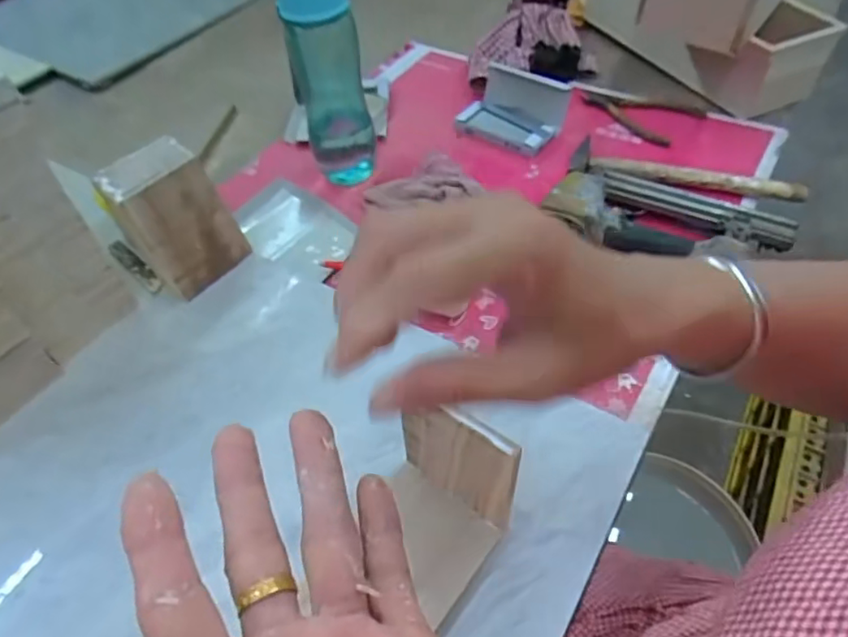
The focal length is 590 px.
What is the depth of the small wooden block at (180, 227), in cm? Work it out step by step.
Edges: (133, 152), (212, 283)
True span ≈ 15.0 cm
Span in the image = √((212 − 133)² + (283 − 152)²) = 153 px
Distance = focal length × true span / span in the image = 590 × 15.0 / 153 = 57.8 cm
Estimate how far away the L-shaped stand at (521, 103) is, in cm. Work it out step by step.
Edges: (472, 103), (558, 133)
True span ≈ 11.8 cm
Span in the image = √((558 − 472)² + (133 − 103)²) = 91 px
Distance = focal length × true span / span in the image = 590 × 11.8 / 91 = 76.5 cm
